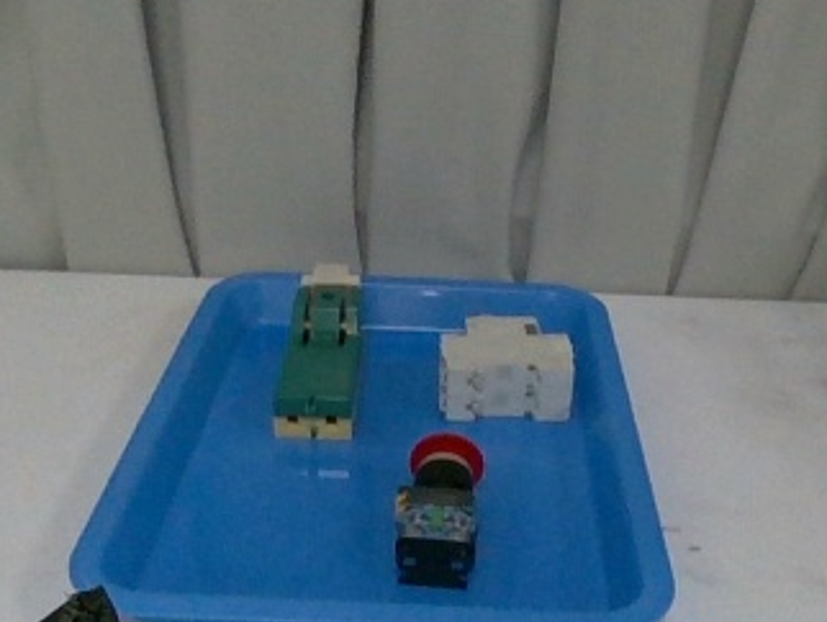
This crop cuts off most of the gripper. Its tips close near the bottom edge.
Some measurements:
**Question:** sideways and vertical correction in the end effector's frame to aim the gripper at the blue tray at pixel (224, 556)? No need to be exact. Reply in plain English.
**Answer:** You'd move 11 cm left and 25 cm down.

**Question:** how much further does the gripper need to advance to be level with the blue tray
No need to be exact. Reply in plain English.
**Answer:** Something like 31 cm.

